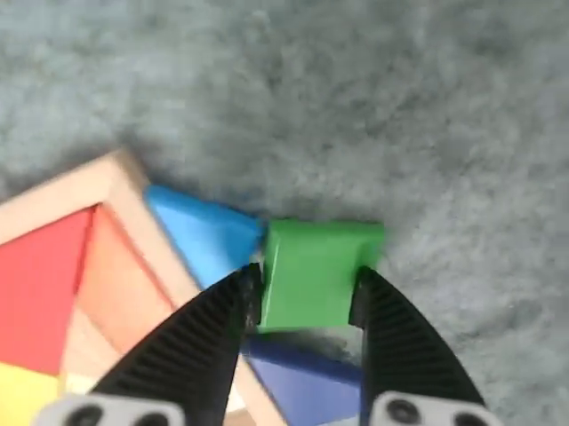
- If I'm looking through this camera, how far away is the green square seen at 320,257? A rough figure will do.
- Around 11 cm.
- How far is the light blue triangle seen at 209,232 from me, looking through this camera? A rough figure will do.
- Around 11 cm.
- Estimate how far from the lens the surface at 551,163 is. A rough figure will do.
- Around 11 cm.
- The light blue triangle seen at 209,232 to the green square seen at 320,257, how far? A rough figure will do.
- Around 3 cm.
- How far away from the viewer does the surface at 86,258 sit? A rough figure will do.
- Around 12 cm.
